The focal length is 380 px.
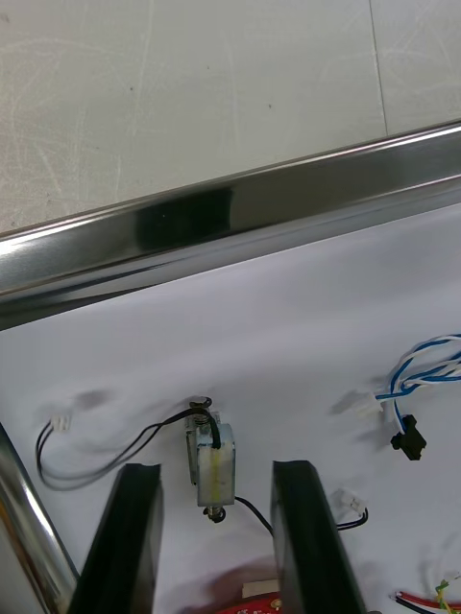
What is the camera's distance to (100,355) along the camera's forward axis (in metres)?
0.115

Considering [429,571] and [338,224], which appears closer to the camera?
[338,224]

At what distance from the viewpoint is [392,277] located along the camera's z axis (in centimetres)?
11.9

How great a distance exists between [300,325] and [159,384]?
0.158ft

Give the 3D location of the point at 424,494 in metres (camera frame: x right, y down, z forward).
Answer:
(0.078, 0.076, 0.144)

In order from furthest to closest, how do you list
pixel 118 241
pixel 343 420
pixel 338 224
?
pixel 343 420 > pixel 338 224 > pixel 118 241

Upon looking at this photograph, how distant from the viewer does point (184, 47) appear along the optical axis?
3.81 inches

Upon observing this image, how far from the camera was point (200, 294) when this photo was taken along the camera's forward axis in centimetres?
11.4

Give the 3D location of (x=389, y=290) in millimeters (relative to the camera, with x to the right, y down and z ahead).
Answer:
(53, -2, 120)

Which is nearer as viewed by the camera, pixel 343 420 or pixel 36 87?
pixel 36 87

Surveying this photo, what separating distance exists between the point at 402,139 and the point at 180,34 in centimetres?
6.2

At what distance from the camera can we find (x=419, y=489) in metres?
0.143

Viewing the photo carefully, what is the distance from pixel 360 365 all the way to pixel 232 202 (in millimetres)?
77

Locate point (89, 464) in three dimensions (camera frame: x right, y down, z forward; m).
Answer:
(-0.044, 0.056, 0.125)

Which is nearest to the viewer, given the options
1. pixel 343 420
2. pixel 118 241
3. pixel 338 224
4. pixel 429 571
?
pixel 118 241

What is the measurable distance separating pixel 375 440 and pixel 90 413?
0.099 metres

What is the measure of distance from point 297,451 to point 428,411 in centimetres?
4.9

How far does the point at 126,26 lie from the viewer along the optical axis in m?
0.094

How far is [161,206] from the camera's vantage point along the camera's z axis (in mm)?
78

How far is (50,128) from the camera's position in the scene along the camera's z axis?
0.099m

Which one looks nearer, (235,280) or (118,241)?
(118,241)

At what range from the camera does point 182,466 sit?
0.424ft

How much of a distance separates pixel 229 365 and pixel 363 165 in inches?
2.75
